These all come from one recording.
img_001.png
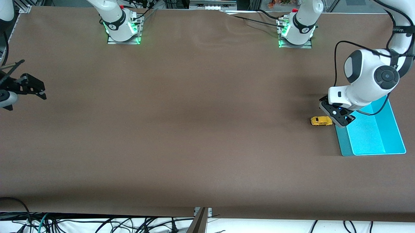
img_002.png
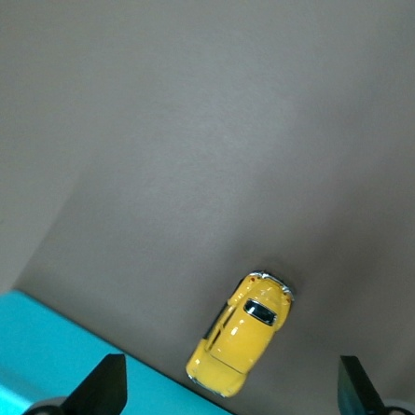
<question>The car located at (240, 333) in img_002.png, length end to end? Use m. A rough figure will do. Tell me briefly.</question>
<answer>In real life, the car located at (240, 333) in img_002.png is about 0.10 m long.</answer>
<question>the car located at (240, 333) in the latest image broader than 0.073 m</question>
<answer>No.</answer>
